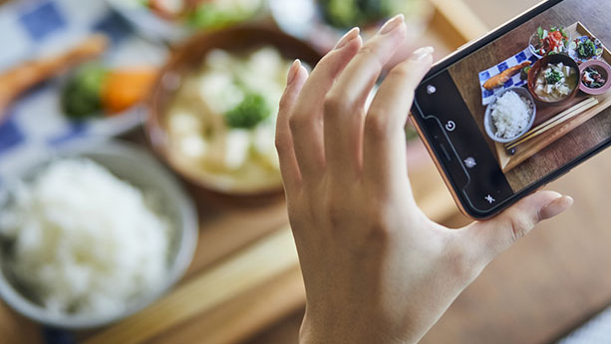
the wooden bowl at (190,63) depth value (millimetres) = 624
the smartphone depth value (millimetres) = 458
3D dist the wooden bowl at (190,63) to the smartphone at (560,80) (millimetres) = 269
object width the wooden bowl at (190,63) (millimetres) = 108
